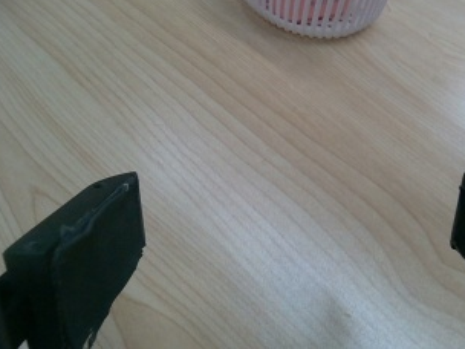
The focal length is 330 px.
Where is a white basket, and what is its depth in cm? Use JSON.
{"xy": [344, 5], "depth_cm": 22.1}
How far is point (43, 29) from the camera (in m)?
0.24
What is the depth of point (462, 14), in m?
0.28
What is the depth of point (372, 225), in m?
0.17
